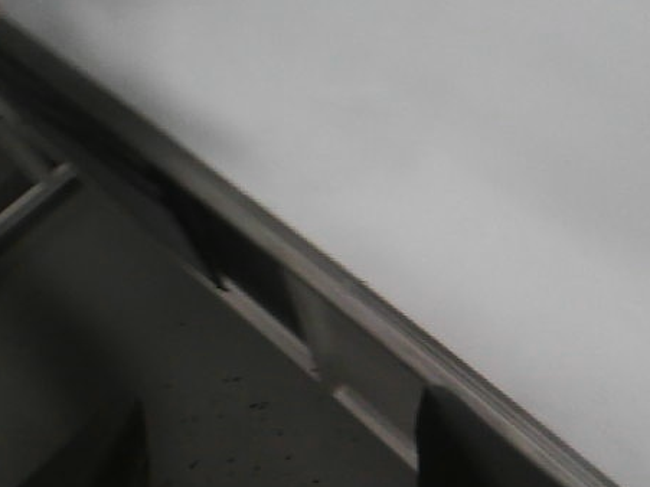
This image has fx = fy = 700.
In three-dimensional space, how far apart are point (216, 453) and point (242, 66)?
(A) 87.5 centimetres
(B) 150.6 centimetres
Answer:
(A) 87.5 centimetres
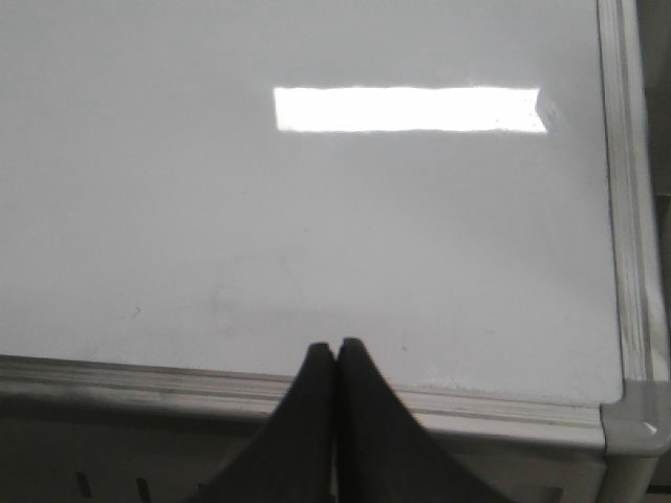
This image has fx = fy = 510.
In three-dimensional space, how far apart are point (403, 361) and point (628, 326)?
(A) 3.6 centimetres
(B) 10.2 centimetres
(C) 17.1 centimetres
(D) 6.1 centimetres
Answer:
(B) 10.2 centimetres
